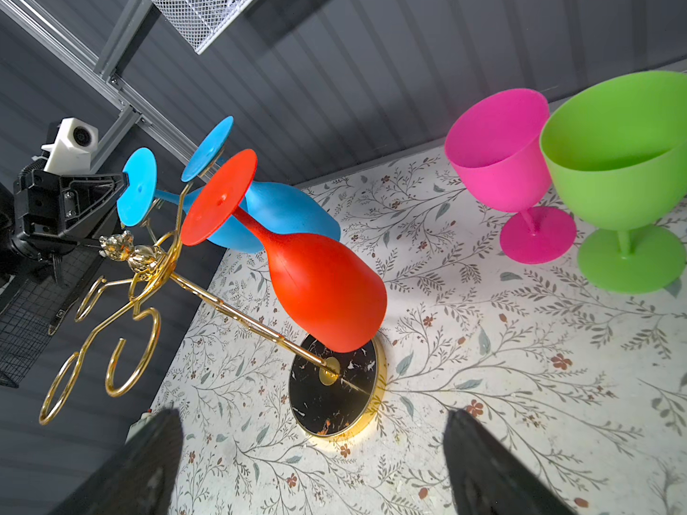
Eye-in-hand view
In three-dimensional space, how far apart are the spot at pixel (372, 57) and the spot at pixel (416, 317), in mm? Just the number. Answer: 392
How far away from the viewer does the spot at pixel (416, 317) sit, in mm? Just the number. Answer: 435
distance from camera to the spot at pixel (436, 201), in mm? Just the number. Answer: 516
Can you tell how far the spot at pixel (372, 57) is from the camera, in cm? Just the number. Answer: 51.4
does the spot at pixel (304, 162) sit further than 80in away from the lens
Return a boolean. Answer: False
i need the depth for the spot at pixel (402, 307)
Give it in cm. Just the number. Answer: 45.6
